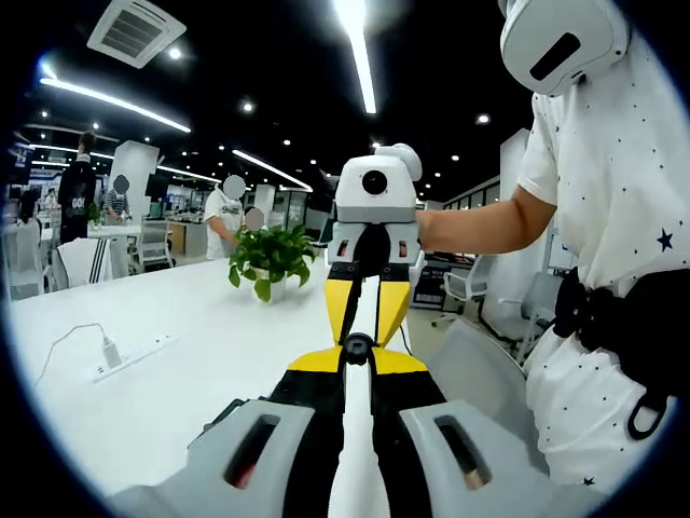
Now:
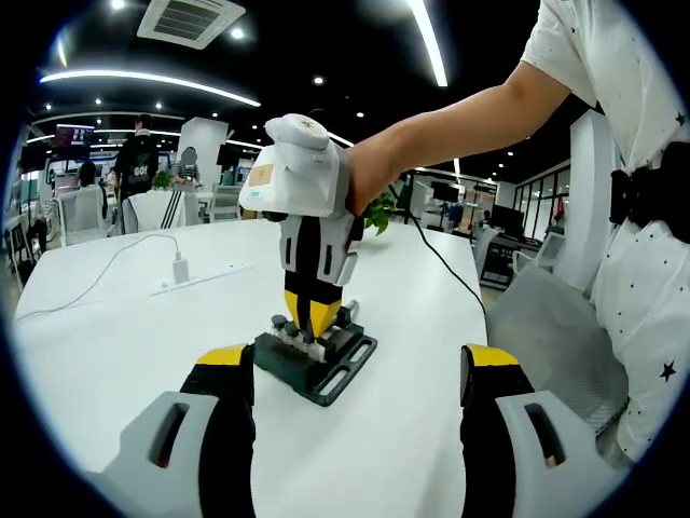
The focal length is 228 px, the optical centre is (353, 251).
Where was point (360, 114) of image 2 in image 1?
[287, 142]
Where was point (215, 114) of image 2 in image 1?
[147, 139]
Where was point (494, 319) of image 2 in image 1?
hidden
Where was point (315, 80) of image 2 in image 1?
[244, 106]
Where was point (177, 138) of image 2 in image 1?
[110, 162]
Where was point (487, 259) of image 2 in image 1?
[419, 282]
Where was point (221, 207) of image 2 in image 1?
[149, 244]
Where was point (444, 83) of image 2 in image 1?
[373, 112]
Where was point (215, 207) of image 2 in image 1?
[143, 244]
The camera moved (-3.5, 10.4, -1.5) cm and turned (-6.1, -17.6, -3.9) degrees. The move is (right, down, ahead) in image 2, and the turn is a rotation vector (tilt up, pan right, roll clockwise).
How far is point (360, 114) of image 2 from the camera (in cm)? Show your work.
Same point in image 1: (287, 142)
Lens distortion: too large to triangulate
Depth ~ 453.8 cm
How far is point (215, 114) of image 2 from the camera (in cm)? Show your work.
Same point in image 1: (147, 139)
Lens distortion: too large to triangulate
Depth ~ 438.2 cm
